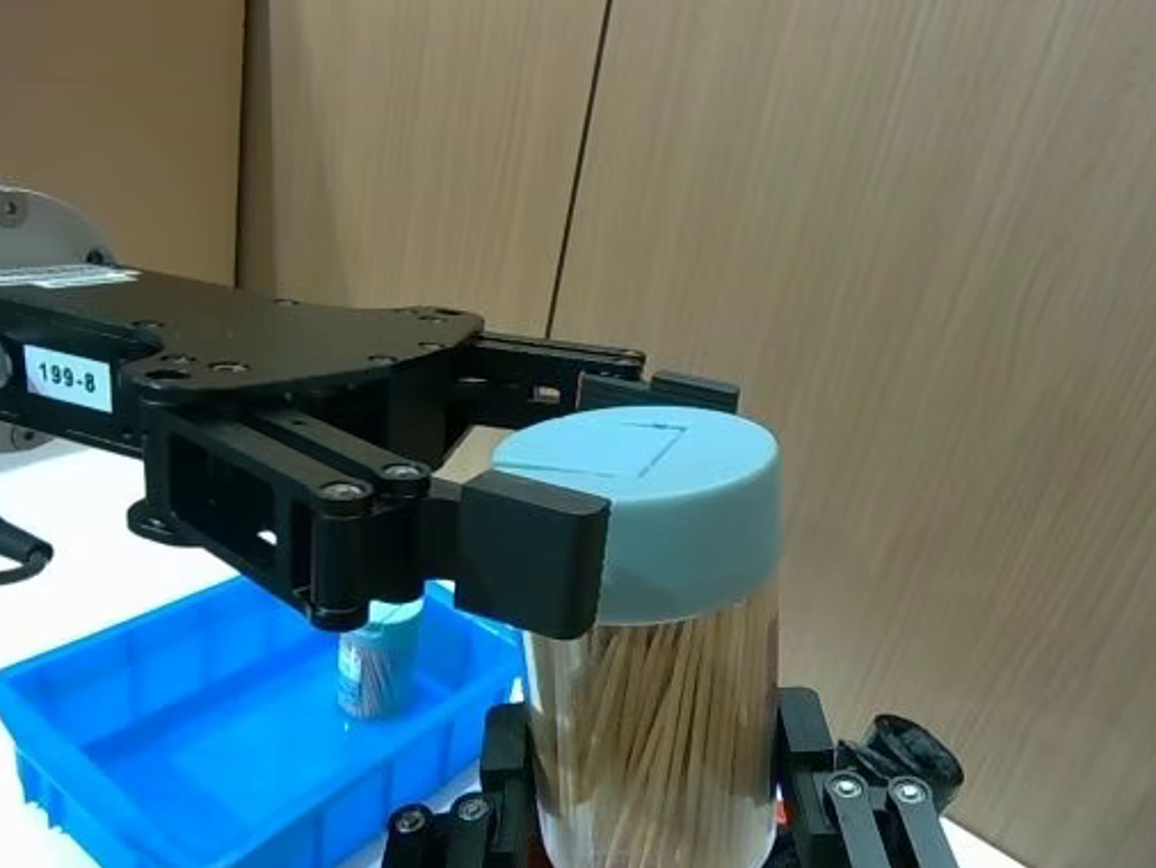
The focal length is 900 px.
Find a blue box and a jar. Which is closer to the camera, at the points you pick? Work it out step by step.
Blue box: pixel (188, 745), depth ≈ 51.5 cm
Jar: pixel (649, 709), depth ≈ 12.8 cm
Compare the depths: 12.8 < 51.5
Answer: jar
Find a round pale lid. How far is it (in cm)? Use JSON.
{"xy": [686, 476], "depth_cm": 12.4}
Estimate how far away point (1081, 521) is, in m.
0.515
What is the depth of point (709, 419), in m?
0.145
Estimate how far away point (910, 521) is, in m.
0.575
